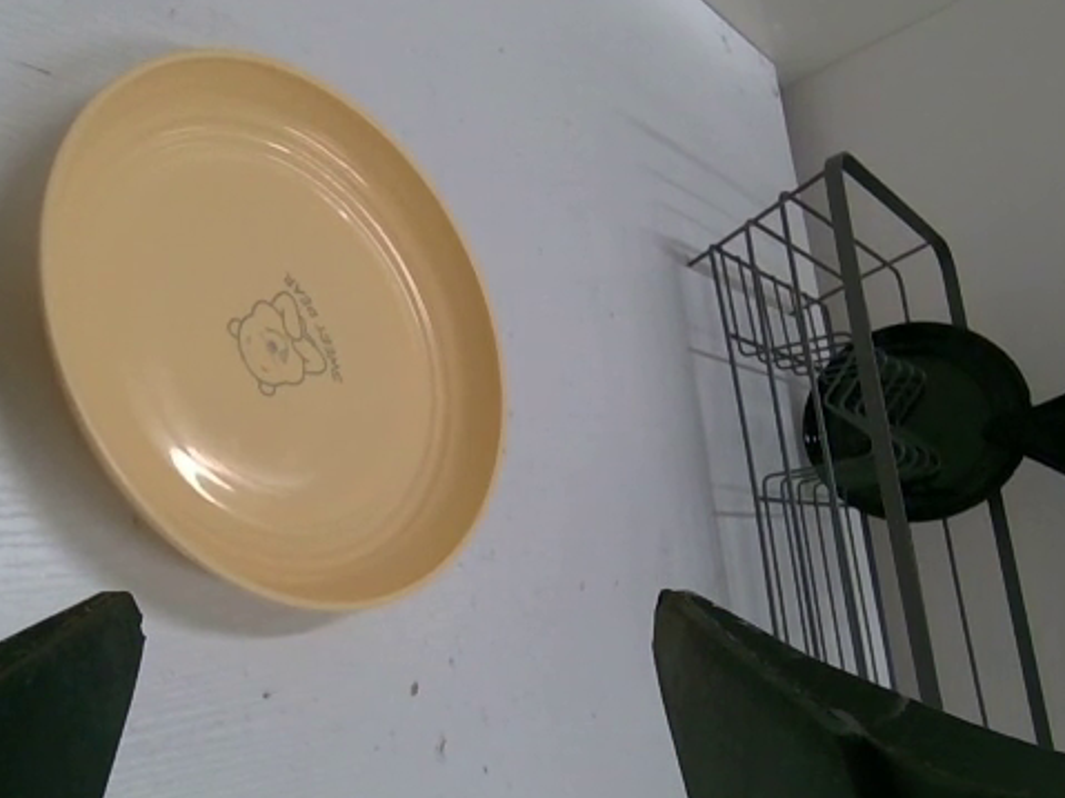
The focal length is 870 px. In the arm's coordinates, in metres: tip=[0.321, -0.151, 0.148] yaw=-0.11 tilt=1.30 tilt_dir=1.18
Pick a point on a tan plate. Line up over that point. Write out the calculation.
Tan plate: at (272, 318)
Where the gripper would land: (56, 675)
Offset right in the picture ≈ 0.060 m
Offset up in the picture ≈ 0.133 m
Picture right, in the arm's axes = (cos(yaw), sin(yaw)) = (cos(-0.11), sin(-0.11)) = (0.994, -0.110)
Picture up, in the arm's axes = (-sin(yaw), cos(yaw)) = (0.110, 0.994)
Move = offset right × picture right + offset up × picture up = 0.060 × (0.994, -0.110) + 0.133 × (0.110, 0.994) = (0.074, 0.126) m
New position = tip + move = (0.321, -0.151) + (0.074, 0.126) = (0.395, -0.025) m
Distance to move = √(0.074² + 0.126²) = 0.146 m
Lined up already (within 0.02 m)? 0.146 ≥ 0.02, so no
